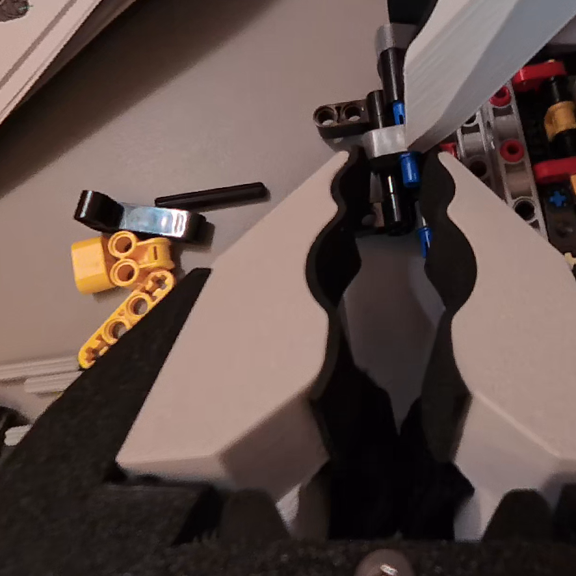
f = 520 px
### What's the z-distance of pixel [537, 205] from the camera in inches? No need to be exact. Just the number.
5

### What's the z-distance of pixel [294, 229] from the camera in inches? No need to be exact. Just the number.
4

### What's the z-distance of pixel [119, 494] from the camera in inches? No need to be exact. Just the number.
3

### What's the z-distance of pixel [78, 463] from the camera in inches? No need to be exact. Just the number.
3

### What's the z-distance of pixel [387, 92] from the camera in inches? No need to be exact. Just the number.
5

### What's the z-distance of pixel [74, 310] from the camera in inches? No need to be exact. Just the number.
6

